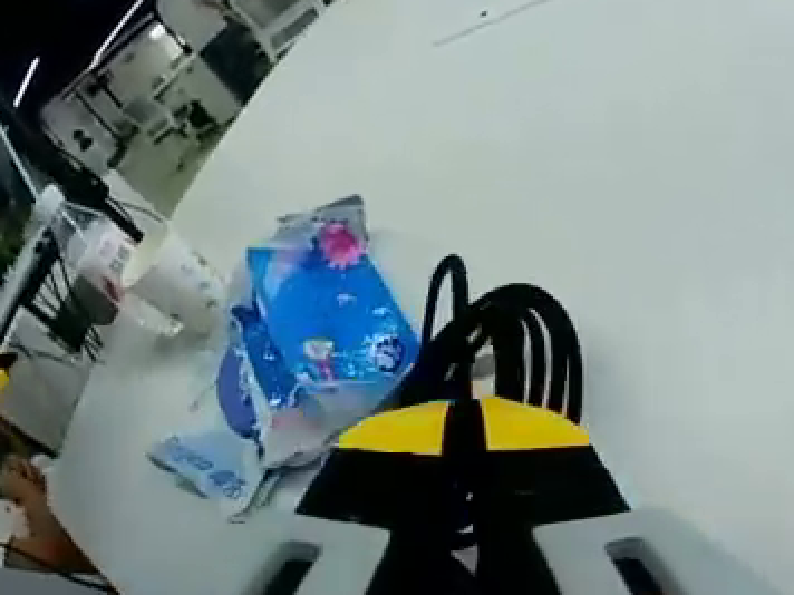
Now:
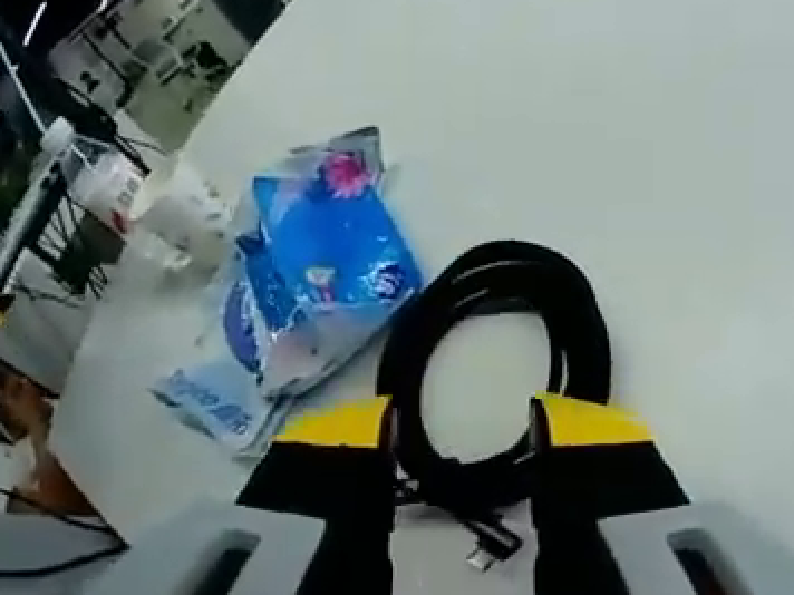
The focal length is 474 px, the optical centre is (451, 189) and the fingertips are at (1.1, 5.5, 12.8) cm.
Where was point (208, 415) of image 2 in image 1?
[204, 480]
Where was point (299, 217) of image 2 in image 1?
[295, 288]
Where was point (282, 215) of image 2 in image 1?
[277, 286]
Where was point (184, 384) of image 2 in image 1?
[180, 450]
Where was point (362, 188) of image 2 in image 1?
[358, 258]
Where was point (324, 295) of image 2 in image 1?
[324, 370]
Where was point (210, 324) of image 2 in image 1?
[204, 389]
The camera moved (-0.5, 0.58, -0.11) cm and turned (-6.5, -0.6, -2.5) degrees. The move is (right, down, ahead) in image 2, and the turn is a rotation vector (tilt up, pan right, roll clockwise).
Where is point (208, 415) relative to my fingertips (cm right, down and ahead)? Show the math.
In image 1: (204, 480)
Lens distortion: too large to triangulate
Depth ≈ 21.3 cm
Right of the camera ≈ -13.3 cm
Down from the camera ≈ 12.4 cm
Offset = (right, down, depth) − fingertips = (-13.3, 12.4, 21.3) − (1.1, 5.5, 12.8) = (-14.4, 6.9, 8.5) cm
Between the fingers? no
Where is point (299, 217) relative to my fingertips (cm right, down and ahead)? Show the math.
In image 1: (295, 288)
Lens distortion: small
Corrected for the turn = (295, 288) rotated by (6.5, 0.6, 2.5) degrees = (300, 226)
Parallax in y = 226 − 217 = 9 px, too small to triangulate
Depth ≈ 26.2 cm
Right of the camera ≈ -8.7 cm
Down from the camera ≈ 1.6 cm
Offset = (right, down, depth) − fingertips = (-8.7, 1.6, 26.2) − (1.1, 5.5, 12.8) = (-9.8, -3.9, 13.4) cm
Between the fingers? no
